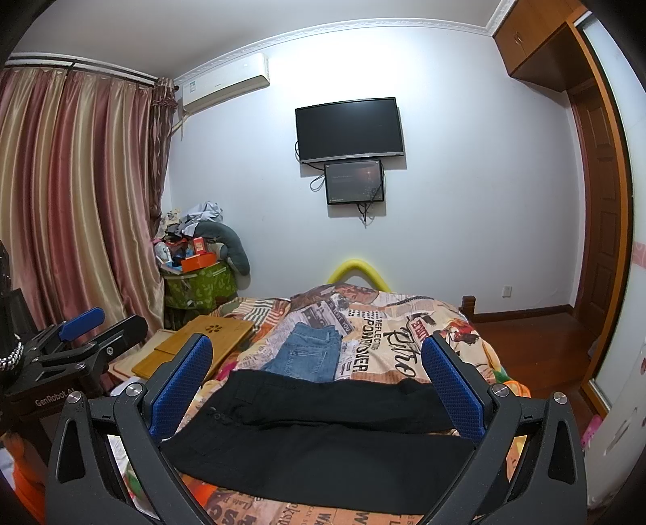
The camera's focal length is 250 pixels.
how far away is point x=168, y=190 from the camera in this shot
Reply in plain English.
Roughly 2.05 m from the viewpoint.
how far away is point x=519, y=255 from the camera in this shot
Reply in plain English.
Roughly 1.48 m from the viewpoint.
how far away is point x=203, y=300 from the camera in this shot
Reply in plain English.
Roughly 1.68 m from the viewpoint.
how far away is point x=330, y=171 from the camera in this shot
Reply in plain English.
Roughly 1.63 m from the viewpoint.
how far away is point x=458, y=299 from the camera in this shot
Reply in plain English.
Roughly 1.71 m from the viewpoint.
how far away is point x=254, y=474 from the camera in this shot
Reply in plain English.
Roughly 0.29 m from the viewpoint.
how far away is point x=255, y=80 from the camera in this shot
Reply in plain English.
1.52 m from the camera.
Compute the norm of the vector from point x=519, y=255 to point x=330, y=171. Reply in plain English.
roughly 1.61 m
